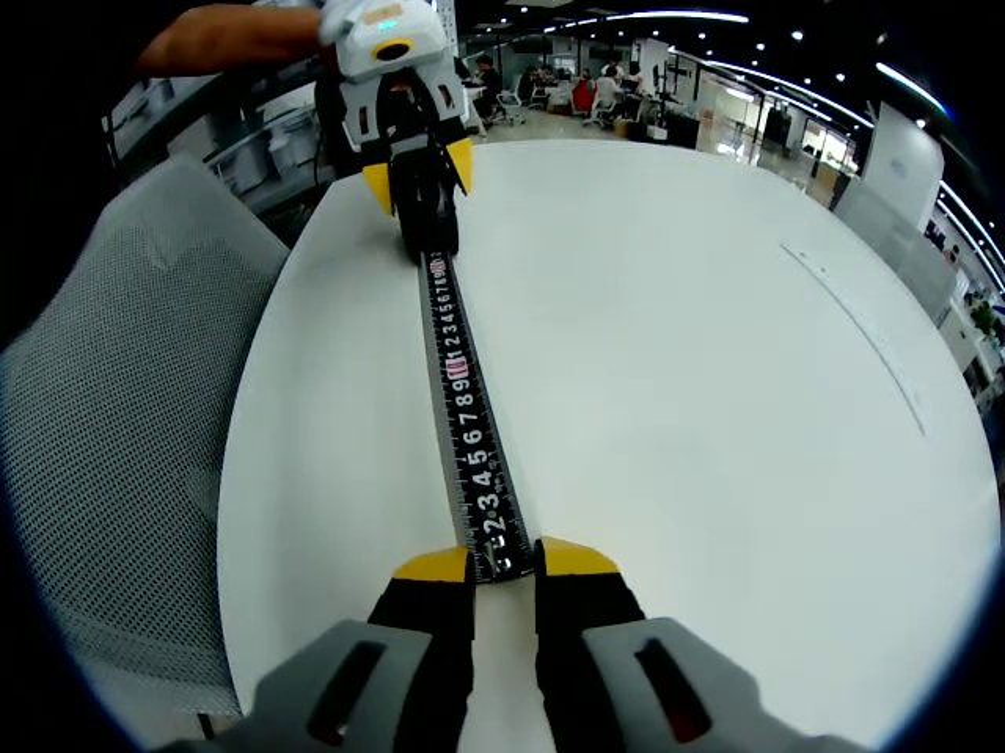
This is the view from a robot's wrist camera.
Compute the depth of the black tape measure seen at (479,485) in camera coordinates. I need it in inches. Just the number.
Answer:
5.0
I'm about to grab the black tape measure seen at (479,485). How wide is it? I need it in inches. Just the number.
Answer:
1.0
